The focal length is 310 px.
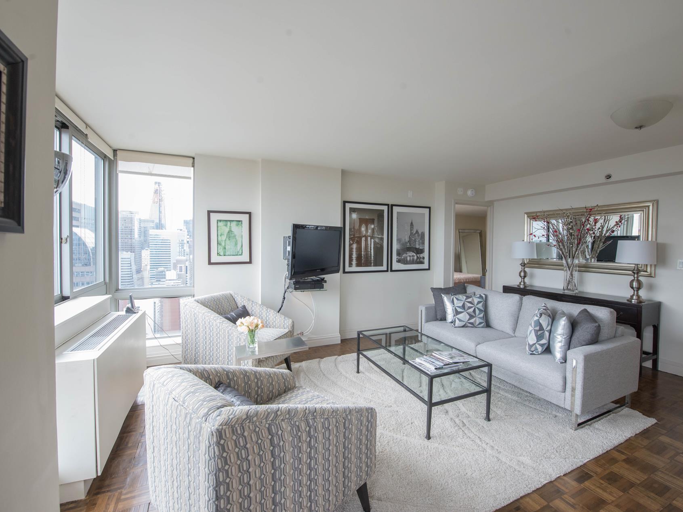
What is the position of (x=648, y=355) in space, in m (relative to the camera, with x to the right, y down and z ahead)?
(3.46, 1.12, 3.43)

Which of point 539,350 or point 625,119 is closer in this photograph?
point 625,119

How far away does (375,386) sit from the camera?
3.07 m

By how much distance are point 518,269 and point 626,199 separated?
1.67 m

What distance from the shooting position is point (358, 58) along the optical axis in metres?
1.84

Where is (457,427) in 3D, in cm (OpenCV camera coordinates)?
(90, 133, 241)

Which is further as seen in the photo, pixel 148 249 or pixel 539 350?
pixel 148 249

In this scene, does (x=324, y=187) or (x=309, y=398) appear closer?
(x=309, y=398)

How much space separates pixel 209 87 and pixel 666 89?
3117mm

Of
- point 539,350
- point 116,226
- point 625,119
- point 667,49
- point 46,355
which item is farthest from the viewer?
point 116,226

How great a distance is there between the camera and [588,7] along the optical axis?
1.41 meters

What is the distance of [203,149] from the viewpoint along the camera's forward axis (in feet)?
11.9

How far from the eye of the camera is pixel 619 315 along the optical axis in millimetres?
3434

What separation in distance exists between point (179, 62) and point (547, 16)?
200 cm

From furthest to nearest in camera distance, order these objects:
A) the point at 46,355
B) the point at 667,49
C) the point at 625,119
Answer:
the point at 625,119 → the point at 667,49 → the point at 46,355

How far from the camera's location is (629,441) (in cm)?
222

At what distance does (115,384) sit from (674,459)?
146 inches

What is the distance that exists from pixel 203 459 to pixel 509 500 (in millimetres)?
1671

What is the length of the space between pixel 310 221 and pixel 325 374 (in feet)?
6.49

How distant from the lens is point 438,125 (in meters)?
2.80

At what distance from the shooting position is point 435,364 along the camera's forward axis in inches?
99.1

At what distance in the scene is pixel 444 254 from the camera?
506 centimetres

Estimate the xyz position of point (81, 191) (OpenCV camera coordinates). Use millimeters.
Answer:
(-2355, -590, 2946)
